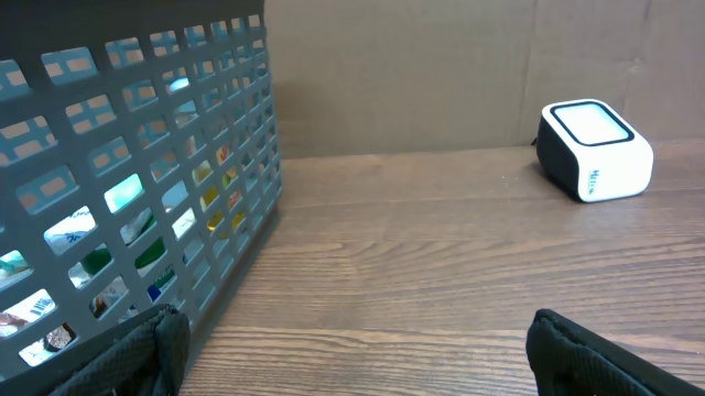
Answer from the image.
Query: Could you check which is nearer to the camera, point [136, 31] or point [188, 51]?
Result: point [136, 31]
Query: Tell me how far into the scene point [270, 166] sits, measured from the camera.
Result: approx. 41.1 cm
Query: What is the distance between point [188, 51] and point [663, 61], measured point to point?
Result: approx. 61.7 cm
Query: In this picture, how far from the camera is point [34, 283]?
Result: approx. 15.4 cm
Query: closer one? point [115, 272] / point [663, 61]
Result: point [115, 272]
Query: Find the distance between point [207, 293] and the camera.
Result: approx. 29.4 cm
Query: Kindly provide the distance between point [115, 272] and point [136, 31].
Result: approx. 13.3 cm
